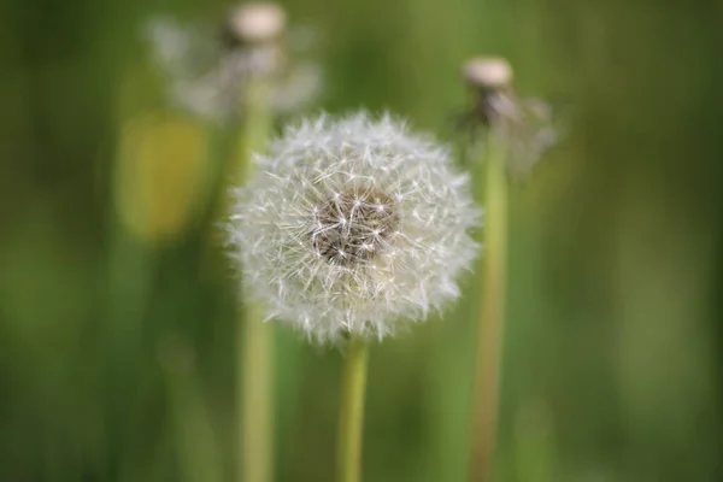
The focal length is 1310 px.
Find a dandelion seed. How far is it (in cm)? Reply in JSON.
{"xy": [353, 227], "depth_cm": 21.9}
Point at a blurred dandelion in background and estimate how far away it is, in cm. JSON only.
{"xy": [509, 115], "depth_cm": 25.7}
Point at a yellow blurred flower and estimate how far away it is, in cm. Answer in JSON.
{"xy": [160, 175], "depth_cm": 35.8}
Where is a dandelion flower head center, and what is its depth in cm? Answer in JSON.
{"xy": [353, 225], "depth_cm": 21.9}
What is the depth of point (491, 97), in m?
0.25
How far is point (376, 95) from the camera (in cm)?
38.5
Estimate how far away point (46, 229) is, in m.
0.37
